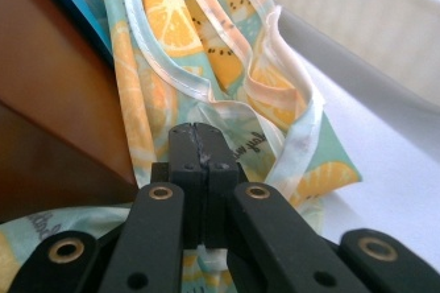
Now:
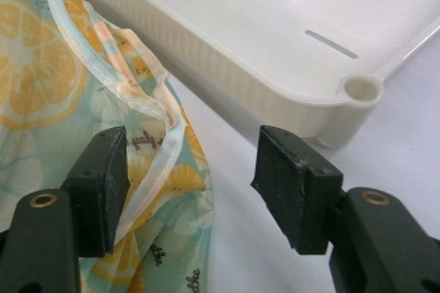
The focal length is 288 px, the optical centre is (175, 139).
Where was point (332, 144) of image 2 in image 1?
out of view
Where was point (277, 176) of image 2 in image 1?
on the gripper
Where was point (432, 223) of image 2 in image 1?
out of view
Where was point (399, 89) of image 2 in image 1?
out of view
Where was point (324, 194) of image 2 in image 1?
on the gripper
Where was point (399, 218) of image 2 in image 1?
on the gripper
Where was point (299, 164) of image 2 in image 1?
on the gripper
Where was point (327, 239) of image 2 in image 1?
on the gripper
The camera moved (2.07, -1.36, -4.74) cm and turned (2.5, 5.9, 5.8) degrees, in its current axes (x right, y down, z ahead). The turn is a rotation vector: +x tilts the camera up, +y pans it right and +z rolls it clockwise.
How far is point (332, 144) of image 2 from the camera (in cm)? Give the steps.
Same point in image 1: out of view, so can't triangulate
Depth by eye: about 14.4 cm
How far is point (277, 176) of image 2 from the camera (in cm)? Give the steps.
Same point in image 1: it moves with the camera, so can't triangulate
Depth by eye: about 8.8 cm
